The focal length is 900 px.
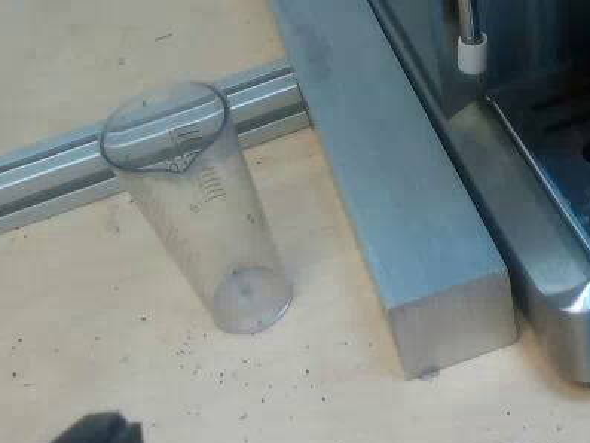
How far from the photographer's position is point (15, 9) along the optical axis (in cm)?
68.6

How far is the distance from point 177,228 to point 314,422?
0.101 m

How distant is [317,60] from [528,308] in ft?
0.600

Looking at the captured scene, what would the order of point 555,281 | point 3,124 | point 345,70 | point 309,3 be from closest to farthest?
point 555,281 < point 345,70 < point 309,3 < point 3,124

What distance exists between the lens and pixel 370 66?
45.7cm

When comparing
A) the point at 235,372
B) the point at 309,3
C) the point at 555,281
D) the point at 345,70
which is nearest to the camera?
the point at 555,281

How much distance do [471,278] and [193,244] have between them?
0.114 m

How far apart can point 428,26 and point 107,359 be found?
217 mm

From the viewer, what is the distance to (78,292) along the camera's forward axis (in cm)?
47.3

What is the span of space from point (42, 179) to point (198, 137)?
0.525 feet

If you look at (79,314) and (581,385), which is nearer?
(581,385)

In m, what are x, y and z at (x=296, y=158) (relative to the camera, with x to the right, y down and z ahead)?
(0.001, -0.035, 0.503)

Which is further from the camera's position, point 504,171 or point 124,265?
point 124,265

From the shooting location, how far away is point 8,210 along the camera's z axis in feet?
1.697

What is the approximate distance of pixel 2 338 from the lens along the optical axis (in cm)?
46.5

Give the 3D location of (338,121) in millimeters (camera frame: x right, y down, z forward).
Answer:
(21, -48, 434)

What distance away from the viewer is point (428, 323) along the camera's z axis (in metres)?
0.358

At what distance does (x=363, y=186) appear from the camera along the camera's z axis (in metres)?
0.399

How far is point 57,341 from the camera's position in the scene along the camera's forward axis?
45.3 centimetres

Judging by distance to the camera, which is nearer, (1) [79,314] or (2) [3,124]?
(1) [79,314]

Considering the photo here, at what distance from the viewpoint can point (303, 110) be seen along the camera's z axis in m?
0.511

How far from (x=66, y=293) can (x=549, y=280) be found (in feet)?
0.836

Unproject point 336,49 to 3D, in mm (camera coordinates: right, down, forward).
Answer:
(22, -89, 474)
